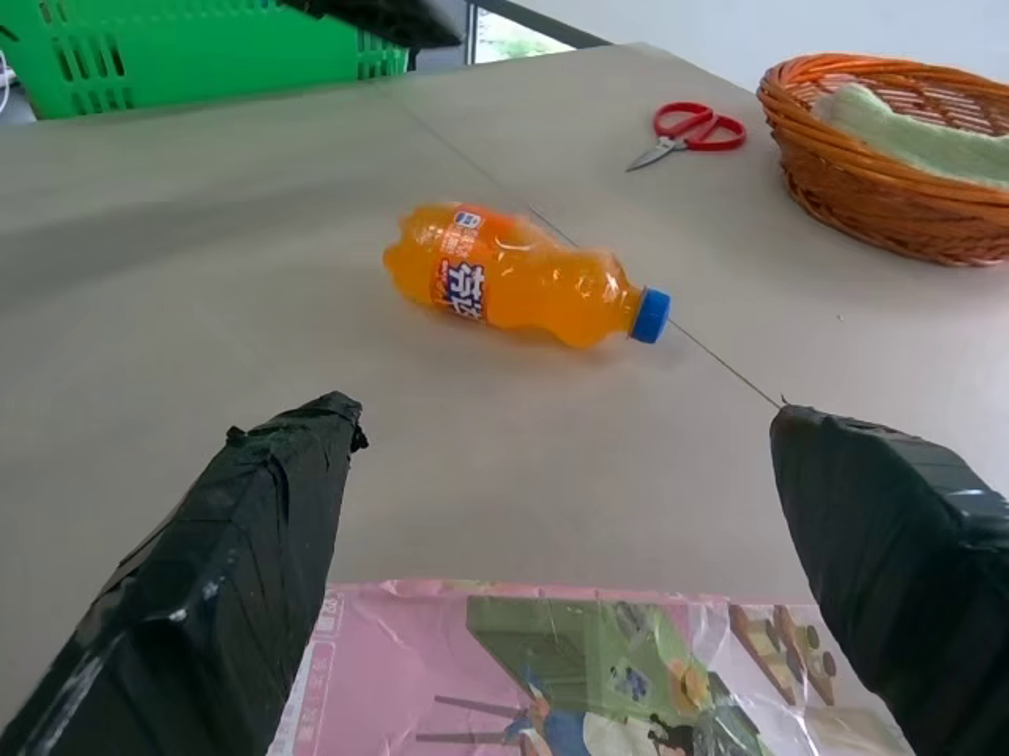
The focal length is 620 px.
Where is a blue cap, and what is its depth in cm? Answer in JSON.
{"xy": [656, 303], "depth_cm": 32.9}
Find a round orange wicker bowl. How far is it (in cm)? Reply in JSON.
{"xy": [908, 211], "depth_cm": 42.6}
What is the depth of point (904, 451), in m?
0.07
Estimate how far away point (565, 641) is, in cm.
17.9
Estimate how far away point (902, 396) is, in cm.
34.7
